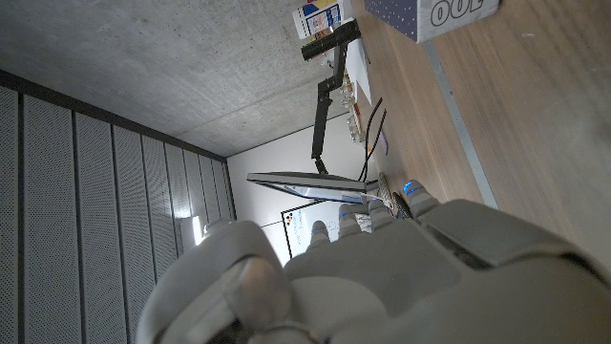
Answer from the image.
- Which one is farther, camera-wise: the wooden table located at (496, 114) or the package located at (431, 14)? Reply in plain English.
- It's the wooden table.
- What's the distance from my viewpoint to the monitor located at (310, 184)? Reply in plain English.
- I'd estimate 23.8 inches.
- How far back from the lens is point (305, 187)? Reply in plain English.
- The camera is 24.7 inches from point (305, 187).
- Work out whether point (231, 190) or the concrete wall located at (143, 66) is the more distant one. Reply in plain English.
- I think point (231, 190).
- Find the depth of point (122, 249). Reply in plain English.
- Somewhere near 52.5 inches.
